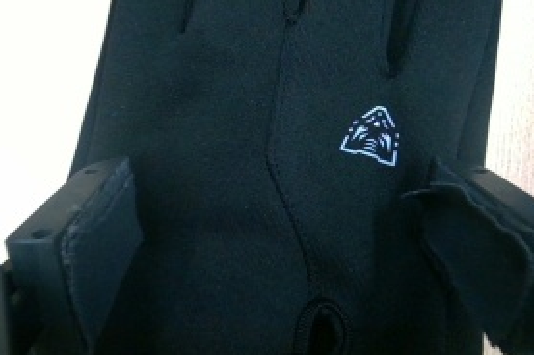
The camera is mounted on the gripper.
Estimate the small white logo's real width, not how big it looks in the image.
[A] 1.2 centimetres
[B] 2.5 centimetres
=> [A] 1.2 centimetres
